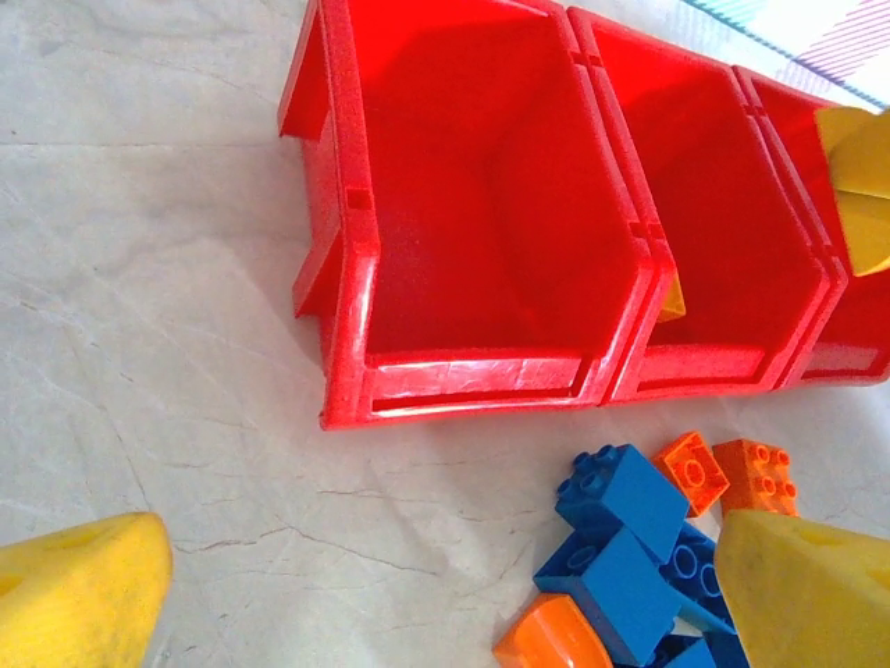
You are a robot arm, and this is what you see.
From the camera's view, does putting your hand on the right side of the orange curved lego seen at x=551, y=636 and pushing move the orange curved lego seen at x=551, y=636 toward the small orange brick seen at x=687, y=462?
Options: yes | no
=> no
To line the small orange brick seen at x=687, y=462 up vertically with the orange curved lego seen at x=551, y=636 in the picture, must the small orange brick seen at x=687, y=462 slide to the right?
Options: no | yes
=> no
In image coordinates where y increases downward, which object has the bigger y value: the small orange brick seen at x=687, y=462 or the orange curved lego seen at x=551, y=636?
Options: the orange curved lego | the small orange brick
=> the orange curved lego
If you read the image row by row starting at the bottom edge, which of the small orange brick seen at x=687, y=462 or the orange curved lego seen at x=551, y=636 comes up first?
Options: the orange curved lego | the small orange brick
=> the orange curved lego
